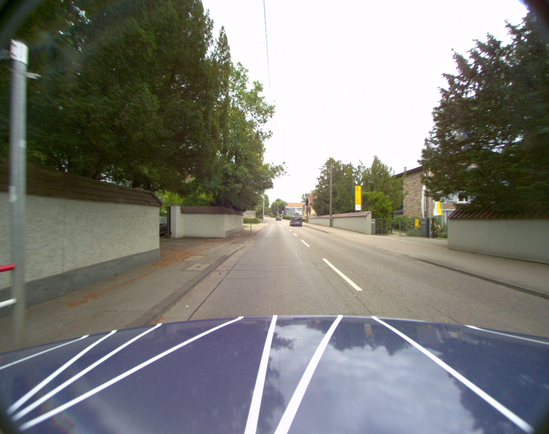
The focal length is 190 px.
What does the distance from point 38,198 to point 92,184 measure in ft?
5.71

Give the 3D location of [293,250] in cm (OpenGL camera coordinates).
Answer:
(86, -156, -952)

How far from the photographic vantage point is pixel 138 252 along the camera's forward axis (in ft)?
18.0

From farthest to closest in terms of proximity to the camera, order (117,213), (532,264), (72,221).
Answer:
1. (532,264)
2. (117,213)
3. (72,221)

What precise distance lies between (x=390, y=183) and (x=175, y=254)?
22.1 m

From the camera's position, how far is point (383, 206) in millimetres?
19519

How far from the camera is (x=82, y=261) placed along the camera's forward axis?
3903mm

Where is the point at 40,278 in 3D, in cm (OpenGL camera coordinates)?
(-391, -98, -321)

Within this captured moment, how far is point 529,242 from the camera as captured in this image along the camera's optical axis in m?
6.36

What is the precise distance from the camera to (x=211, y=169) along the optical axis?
533cm

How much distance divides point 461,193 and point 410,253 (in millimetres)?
4039

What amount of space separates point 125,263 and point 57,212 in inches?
79.3

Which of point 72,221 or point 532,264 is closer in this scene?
point 72,221

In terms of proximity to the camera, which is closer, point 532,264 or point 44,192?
point 44,192

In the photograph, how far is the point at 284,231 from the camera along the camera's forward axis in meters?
23.1

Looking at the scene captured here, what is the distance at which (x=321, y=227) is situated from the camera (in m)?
30.7

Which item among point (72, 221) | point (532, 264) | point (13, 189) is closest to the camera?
point (13, 189)

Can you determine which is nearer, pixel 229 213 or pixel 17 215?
pixel 17 215

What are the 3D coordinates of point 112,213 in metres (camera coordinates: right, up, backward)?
(-3.89, 0.13, -4.61)

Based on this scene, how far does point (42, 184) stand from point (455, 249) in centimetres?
1377

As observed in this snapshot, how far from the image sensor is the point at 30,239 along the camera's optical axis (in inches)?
121

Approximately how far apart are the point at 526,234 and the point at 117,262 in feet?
40.7

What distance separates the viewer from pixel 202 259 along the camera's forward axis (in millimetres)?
7430
